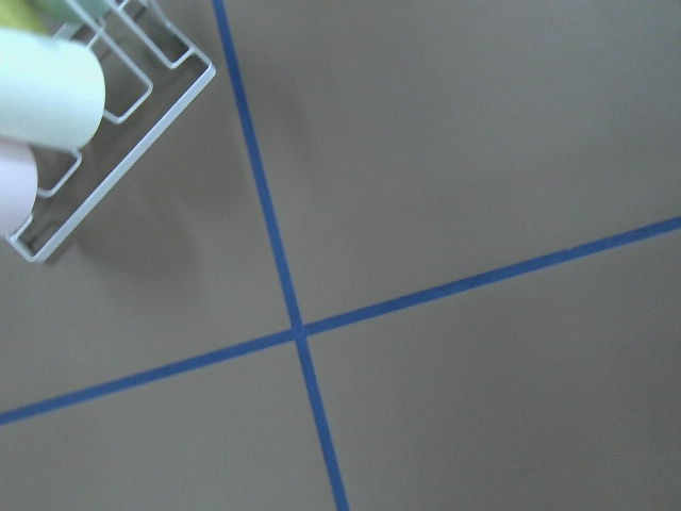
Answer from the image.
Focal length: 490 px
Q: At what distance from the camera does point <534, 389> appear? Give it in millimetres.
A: 396 mm
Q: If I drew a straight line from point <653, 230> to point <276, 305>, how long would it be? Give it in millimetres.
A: 317 mm
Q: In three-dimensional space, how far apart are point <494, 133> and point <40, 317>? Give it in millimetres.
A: 419 mm
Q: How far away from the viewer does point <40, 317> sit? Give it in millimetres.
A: 426 mm
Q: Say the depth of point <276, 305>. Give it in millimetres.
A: 415 mm
